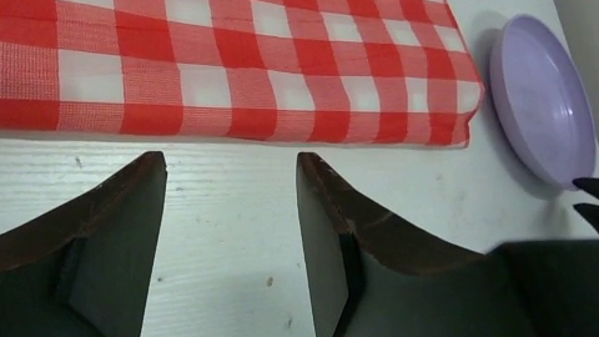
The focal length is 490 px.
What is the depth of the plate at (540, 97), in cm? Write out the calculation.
Physical size ≈ 19.6 cm
Opposite edges: (513, 19), (570, 189)
Size in pixels = √((570 - 513)² + (189 - 19)²) = 179 px
Depth = focal length · physical size / size in pixels = 490 · 19.6 / 179 = 53.7 cm
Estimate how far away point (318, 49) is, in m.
0.347
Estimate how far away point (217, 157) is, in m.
0.290
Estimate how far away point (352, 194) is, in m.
0.107
